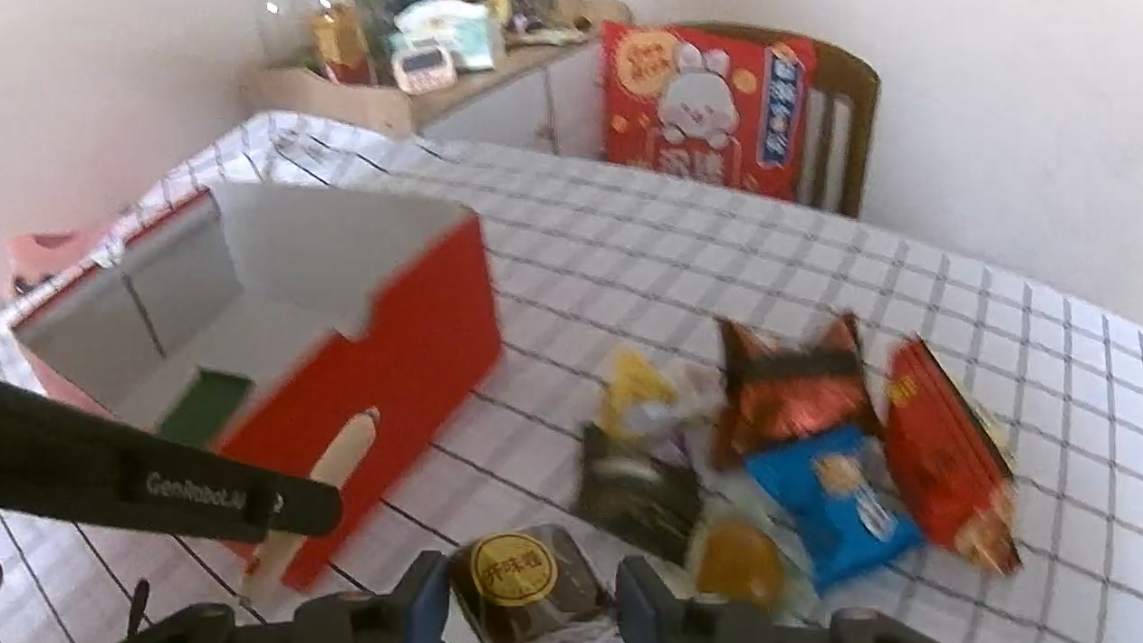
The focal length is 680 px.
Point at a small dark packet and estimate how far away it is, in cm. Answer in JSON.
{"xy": [647, 499], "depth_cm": 29.3}
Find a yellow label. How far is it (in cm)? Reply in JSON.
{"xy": [515, 569], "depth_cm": 13.4}
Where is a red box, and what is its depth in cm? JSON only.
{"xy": [345, 340], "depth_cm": 30.1}
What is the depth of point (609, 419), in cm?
35.0
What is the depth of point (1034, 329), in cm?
39.4
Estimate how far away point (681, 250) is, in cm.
50.5
